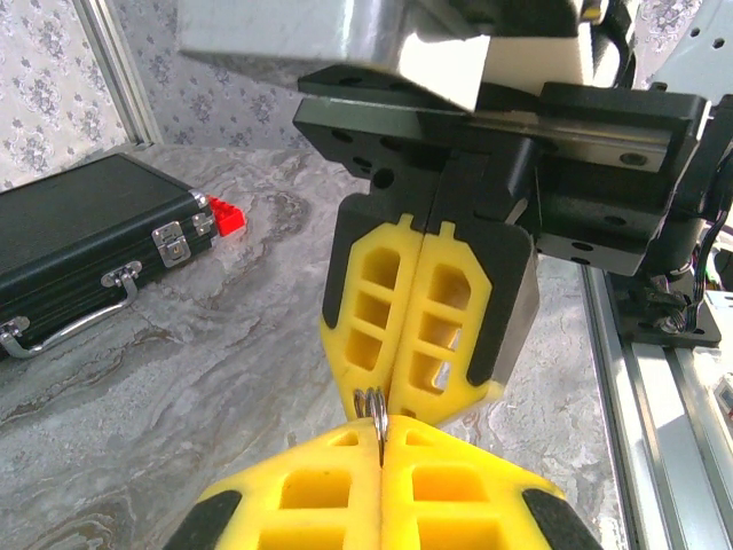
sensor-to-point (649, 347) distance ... 33.7 centimetres
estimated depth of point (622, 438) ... 28.1 centimetres
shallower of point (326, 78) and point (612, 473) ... point (326, 78)
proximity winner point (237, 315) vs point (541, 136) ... point (541, 136)
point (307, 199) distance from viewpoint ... 55.3 centimetres
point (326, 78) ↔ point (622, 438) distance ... 29.6 centimetres
